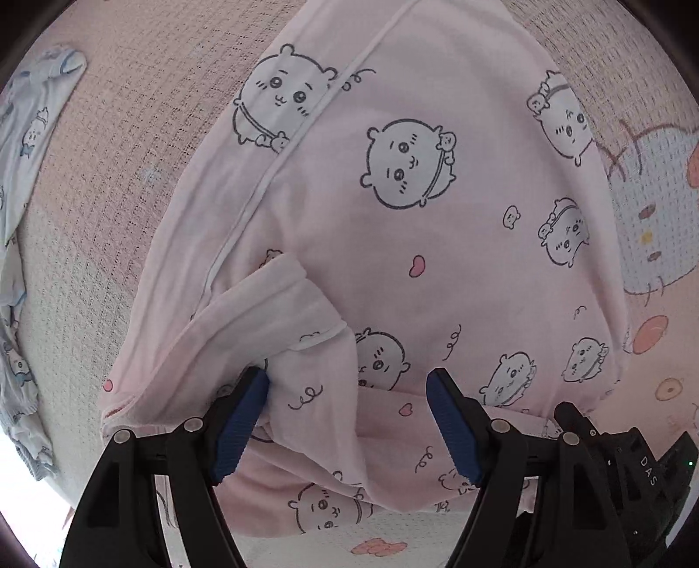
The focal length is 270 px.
> How far back from the lens is pixel (208, 459)? Tell me briefly.
The camera is 5.4 cm from pixel (208, 459).
> How far apart are pixel (148, 465) and pixel (460, 443) in real space, point to point? Tell me briefly.
Around 9.6 cm.
> What distance separates pixel (437, 443) from the camera? Tell me briefly.
About 12.0 cm.
> From the camera, how far is pixel (460, 443)? Tell me briefly.
Its depth is about 6.9 cm.
> Please give distance of pixel (308, 357) from pixel (421, 436). Tell me briefly.
It's about 7.7 cm.
